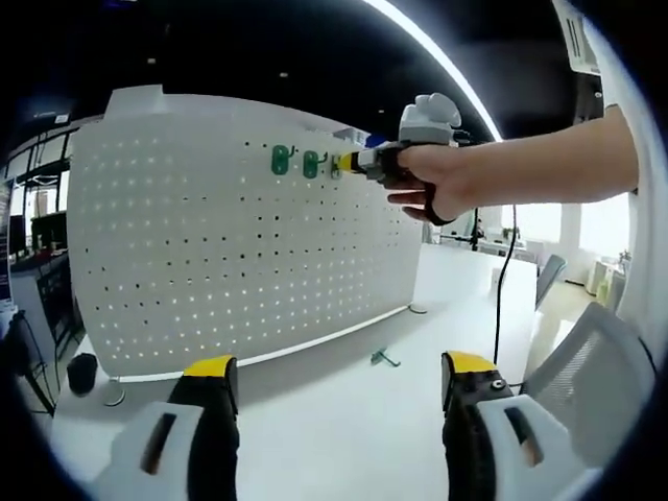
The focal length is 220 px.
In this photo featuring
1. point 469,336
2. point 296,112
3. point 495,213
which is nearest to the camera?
point 469,336

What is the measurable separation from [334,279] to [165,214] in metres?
0.292

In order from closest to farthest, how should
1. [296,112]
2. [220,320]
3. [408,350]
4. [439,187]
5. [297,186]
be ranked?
[439,187] < [220,320] < [297,186] < [408,350] < [296,112]

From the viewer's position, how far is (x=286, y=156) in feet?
0.960

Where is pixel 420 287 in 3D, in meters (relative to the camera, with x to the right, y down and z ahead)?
(0.299, 0.118, 0.754)

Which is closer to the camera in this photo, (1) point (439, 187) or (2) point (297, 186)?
(1) point (439, 187)

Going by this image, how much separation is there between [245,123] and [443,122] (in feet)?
0.833

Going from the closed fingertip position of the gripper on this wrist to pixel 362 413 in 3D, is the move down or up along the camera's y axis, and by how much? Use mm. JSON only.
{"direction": "down", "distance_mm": 154}

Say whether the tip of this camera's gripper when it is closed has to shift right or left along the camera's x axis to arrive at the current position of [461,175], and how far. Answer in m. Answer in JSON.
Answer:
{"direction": "right", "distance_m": 0.113}

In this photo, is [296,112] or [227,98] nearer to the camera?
[227,98]

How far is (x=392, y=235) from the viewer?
477 millimetres

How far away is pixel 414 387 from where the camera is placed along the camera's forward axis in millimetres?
276

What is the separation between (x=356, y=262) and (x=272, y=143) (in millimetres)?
259

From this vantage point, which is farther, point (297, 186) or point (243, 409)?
point (297, 186)

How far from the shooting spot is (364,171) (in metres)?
0.302

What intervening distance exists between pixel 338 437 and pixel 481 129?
4.716 meters

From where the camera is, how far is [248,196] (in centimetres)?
27.3

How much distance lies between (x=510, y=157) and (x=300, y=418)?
1.163 ft

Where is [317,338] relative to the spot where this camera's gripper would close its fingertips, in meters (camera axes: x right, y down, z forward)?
(-0.034, 0.107, 0.271)

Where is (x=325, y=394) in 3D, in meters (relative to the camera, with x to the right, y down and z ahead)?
(-0.017, 0.195, 0.266)

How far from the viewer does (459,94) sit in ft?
7.178

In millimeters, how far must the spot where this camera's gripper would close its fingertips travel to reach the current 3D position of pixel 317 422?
180

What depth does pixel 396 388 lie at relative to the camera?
27.7cm

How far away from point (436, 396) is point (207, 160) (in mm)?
450

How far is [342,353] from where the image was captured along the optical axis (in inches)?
14.57

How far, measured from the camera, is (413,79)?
6.853 ft

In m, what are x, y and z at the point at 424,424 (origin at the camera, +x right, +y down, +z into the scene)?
(0.110, 0.214, 0.203)
